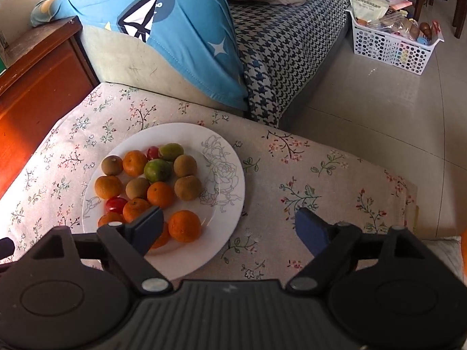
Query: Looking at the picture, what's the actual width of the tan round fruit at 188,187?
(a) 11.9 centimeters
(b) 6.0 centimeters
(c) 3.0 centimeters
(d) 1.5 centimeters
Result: c
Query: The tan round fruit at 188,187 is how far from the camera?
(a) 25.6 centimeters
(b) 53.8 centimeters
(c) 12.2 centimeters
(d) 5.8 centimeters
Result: a
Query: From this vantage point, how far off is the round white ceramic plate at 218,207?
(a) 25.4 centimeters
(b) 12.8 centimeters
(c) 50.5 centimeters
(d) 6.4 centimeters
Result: a
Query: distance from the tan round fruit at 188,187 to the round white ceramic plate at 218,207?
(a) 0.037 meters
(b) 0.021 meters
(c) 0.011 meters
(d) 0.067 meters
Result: a
